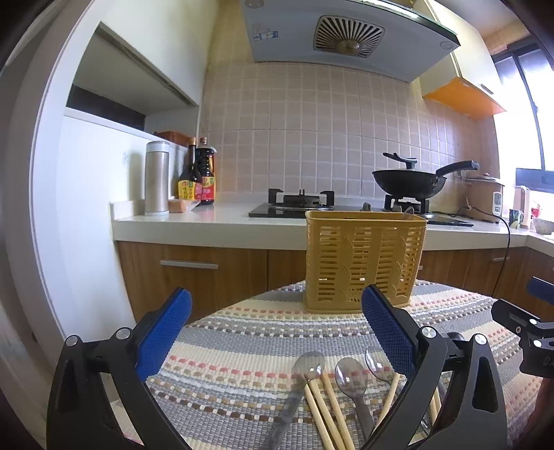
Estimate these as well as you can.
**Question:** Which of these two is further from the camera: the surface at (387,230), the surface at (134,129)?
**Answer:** The surface at (134,129), by depth.

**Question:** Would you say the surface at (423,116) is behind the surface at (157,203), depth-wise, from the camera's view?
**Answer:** Yes

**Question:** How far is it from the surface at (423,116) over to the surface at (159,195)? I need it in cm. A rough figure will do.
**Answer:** Best guess: 133 cm.

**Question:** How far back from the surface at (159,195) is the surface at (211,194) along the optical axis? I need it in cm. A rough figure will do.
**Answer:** That's about 36 cm.

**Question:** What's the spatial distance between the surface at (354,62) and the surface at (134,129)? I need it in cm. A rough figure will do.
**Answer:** About 106 cm.

